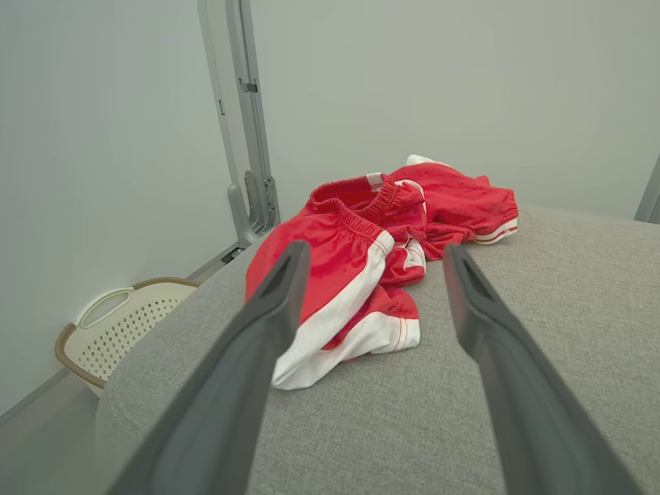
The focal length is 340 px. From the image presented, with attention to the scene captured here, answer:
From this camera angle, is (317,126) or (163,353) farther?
(317,126)

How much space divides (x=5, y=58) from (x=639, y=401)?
2.497 ft

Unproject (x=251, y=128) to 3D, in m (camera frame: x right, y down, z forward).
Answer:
(-0.211, -0.321, 0.920)

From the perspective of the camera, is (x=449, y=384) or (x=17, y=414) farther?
(x=17, y=414)

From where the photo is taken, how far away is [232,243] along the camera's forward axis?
0.949 meters

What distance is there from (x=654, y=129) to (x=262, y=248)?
759 mm

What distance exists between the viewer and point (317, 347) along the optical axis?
239 mm

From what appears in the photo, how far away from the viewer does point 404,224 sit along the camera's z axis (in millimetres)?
347

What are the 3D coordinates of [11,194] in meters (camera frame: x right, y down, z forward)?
(-0.440, -0.074, 0.487)

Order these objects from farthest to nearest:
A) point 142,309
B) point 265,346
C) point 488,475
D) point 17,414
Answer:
point 142,309 → point 17,414 → point 488,475 → point 265,346

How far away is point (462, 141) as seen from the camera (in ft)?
2.368

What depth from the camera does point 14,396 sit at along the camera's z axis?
0.537 m

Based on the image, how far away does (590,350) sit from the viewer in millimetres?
237

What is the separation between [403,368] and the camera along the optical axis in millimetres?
249

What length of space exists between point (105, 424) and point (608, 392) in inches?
14.60

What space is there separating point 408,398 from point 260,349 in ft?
0.625

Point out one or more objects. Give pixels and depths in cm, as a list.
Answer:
- rumpled garment [367, 248]: 28.7 cm

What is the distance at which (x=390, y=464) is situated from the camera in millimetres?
203
